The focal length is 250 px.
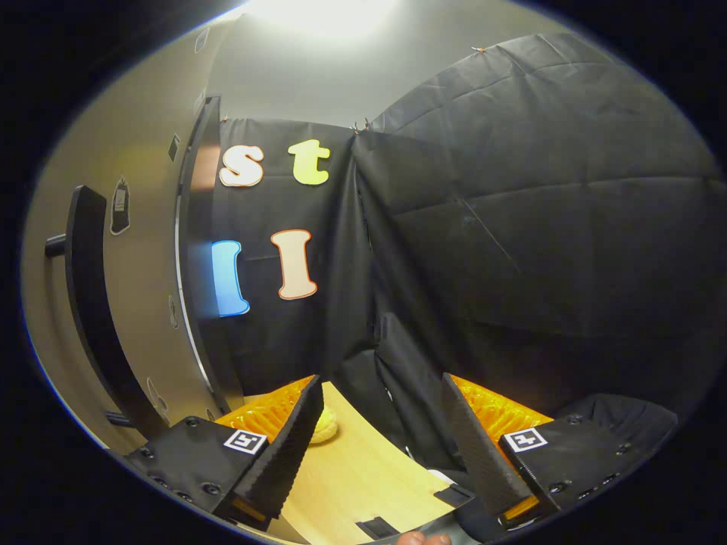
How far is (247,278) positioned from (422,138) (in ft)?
2.771

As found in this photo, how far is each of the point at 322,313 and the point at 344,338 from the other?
0.163 m

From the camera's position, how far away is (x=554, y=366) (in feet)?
1.365

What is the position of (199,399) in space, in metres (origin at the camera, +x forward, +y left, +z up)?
(0.247, 0.248, -0.207)

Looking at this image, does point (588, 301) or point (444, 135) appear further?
point (444, 135)

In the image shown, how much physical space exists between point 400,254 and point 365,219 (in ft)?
0.990

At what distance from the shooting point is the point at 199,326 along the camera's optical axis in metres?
0.310

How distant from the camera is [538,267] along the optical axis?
426 millimetres

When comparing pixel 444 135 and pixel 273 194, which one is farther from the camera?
pixel 273 194

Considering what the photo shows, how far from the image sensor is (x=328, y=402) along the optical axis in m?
0.708

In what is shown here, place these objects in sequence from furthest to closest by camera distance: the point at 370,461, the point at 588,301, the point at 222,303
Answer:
the point at 222,303 → the point at 370,461 → the point at 588,301

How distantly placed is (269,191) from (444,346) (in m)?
0.958

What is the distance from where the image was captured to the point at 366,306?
3.537ft

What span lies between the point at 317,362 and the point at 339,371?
11.7cm

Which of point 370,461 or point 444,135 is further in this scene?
point 444,135

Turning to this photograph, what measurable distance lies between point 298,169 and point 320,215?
10.65 inches

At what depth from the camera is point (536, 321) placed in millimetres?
447

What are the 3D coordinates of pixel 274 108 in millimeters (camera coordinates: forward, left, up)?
(902, 476, 948)

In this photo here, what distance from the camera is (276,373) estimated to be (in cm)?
89.1

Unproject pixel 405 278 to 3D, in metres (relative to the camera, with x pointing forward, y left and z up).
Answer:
(0.891, -0.156, -0.027)

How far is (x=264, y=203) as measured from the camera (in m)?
0.888

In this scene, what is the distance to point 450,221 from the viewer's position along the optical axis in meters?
0.645

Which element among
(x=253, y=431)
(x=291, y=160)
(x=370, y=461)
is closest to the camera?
(x=253, y=431)
